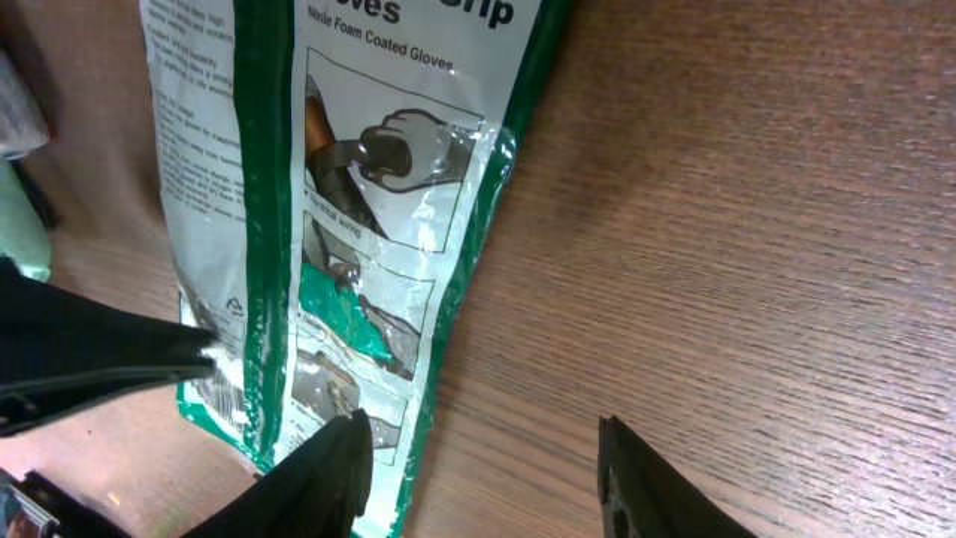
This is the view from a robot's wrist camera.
(1) How much lateral travel brings the tool tip in line with the barcode seen at (224,396)?
Solution: left: 11.5 cm
(2) how far forward along the tool axis is the barcode seen at (224,396) relative to the finger tips
Solution: around 10.4 cm
